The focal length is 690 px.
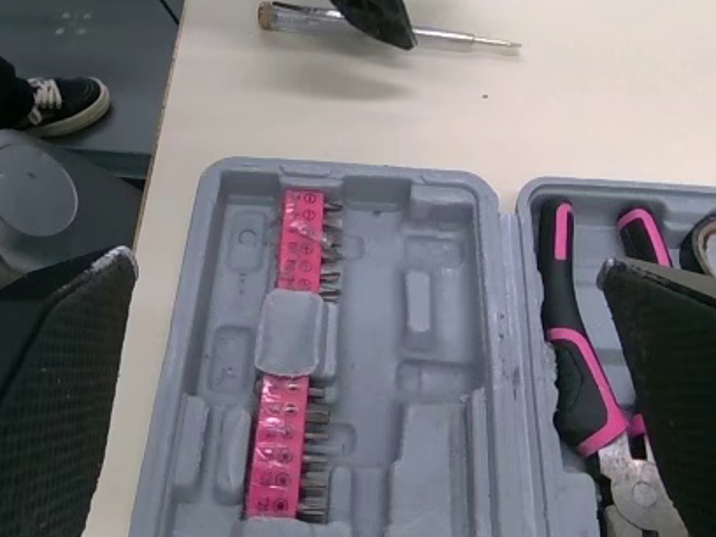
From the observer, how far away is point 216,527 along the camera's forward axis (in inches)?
8.53

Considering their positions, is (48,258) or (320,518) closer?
(320,518)

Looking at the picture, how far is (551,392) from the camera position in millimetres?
237

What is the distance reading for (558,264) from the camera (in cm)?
25.7

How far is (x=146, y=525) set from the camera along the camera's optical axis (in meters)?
0.206

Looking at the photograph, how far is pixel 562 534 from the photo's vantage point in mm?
217

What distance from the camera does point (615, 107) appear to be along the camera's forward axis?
326mm

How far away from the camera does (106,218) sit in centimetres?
39.0

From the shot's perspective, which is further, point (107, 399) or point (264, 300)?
point (264, 300)

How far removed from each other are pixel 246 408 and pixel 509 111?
185 mm

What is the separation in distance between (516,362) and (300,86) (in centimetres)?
16.6

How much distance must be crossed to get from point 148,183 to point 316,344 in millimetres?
112

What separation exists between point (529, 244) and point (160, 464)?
0.496ft

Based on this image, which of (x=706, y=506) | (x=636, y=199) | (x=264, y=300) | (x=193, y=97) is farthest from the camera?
(x=193, y=97)

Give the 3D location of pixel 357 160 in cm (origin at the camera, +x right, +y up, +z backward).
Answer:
(-0.1, 4.8, -30.2)

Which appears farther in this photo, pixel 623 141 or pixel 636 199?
pixel 623 141

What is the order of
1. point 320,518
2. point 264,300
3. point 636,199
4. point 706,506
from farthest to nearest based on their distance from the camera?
point 636,199
point 264,300
point 320,518
point 706,506

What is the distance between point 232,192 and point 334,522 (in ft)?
0.436

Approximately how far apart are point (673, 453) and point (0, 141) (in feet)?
1.181

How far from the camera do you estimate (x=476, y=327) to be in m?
0.253

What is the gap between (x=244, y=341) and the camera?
10.00 inches

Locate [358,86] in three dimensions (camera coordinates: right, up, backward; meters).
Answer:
(0.000, 0.087, -0.324)

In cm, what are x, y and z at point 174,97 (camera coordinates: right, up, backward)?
(-8.7, 8.1, -31.5)
